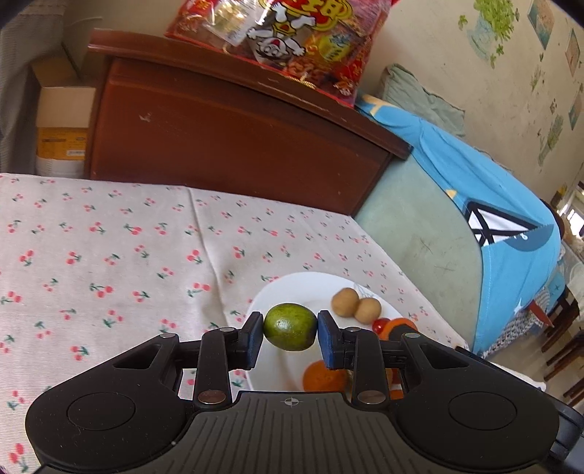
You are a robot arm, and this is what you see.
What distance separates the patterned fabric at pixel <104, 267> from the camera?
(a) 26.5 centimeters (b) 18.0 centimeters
b
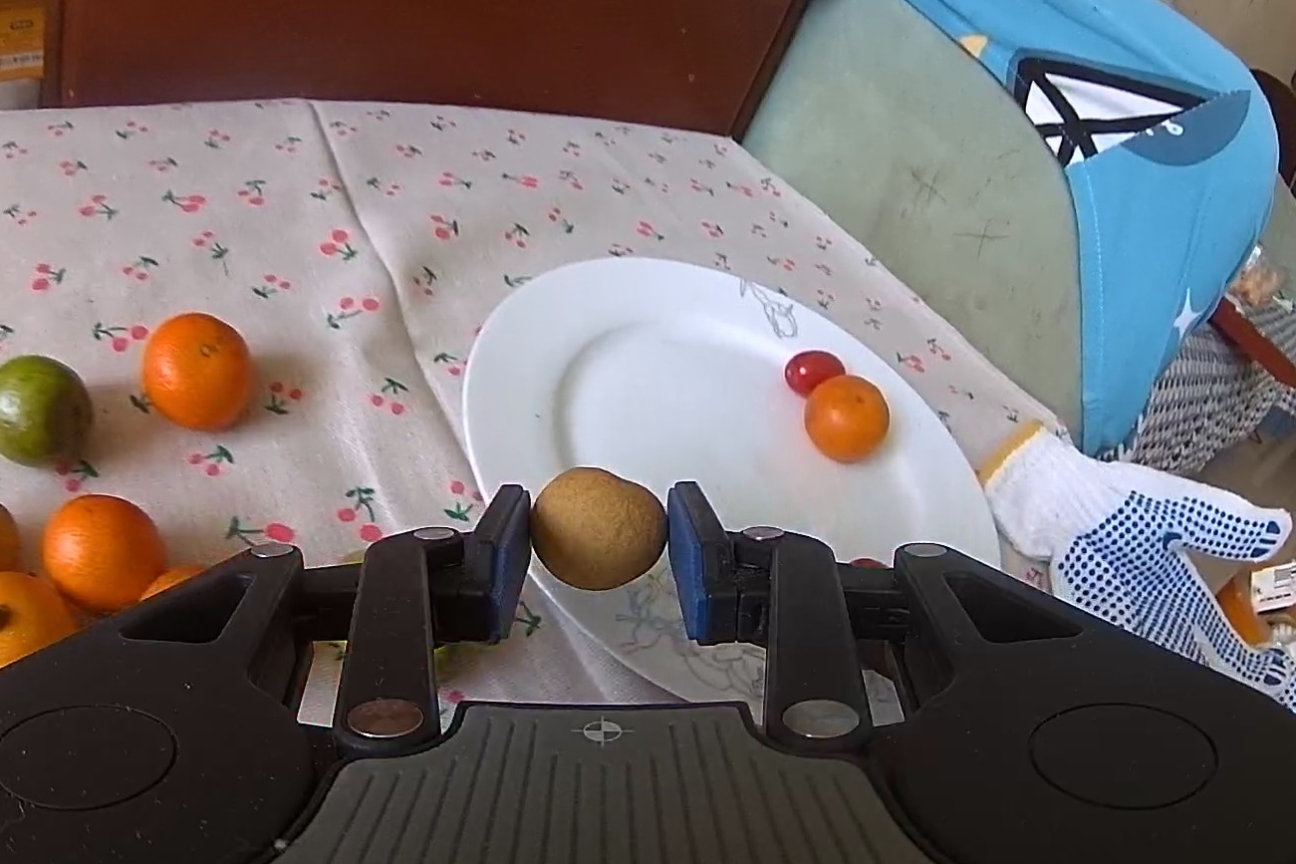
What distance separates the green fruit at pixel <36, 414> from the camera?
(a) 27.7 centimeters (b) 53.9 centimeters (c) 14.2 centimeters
c
